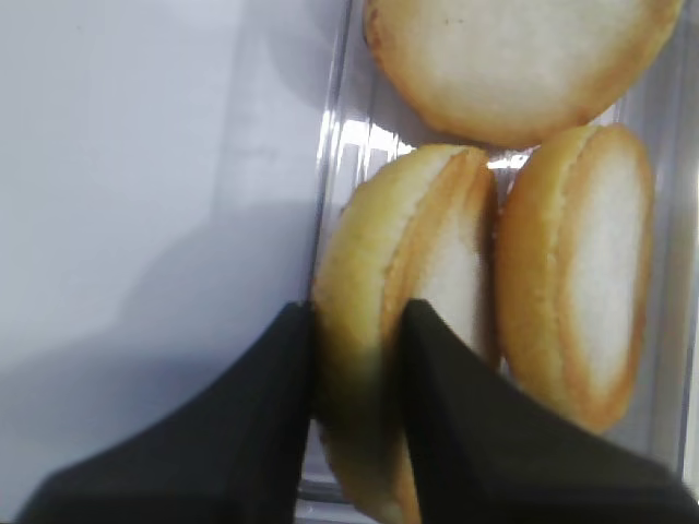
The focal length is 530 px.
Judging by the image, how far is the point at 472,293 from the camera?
0.459 feet

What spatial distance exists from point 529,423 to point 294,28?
17.4 centimetres

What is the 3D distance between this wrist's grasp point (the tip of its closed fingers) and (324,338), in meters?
0.01

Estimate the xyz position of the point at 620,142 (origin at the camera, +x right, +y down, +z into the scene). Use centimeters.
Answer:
(7.2, -2.5, 14.3)

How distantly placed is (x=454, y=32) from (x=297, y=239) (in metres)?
0.09

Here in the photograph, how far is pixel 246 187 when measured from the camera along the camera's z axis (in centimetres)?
19.9

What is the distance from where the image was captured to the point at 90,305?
0.632 feet

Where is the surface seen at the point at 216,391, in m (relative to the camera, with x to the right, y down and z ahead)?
(-0.020, 0.023, 0.080)

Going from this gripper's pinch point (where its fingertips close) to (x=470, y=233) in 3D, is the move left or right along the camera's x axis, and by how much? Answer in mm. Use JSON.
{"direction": "right", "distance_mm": 29}

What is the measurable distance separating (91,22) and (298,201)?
98 mm

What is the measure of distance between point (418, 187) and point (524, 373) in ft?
0.20

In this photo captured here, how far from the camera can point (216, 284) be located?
19.7 centimetres

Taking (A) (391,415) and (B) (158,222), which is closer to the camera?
(A) (391,415)

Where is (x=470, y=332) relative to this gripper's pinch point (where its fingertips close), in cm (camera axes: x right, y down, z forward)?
(3.0, -0.3, 1.9)

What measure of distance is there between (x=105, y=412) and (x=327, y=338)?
12.4cm

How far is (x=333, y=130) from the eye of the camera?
20.3cm

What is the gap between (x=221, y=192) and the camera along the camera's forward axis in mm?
198

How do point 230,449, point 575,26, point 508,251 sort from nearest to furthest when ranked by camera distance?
1. point 230,449
2. point 508,251
3. point 575,26

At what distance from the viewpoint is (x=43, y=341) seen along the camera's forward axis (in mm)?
191

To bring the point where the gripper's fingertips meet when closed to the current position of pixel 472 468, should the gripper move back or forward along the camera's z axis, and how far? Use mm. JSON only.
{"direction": "back", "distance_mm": 64}

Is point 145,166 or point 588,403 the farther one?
point 145,166

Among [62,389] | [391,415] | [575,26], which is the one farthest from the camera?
[62,389]

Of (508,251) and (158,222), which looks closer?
(508,251)

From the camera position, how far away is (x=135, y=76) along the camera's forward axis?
0.644ft

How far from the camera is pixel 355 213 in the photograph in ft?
0.38

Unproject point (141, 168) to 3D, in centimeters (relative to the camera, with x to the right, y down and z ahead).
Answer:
(-7.6, -2.5, 19.6)

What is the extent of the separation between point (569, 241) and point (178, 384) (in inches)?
5.59
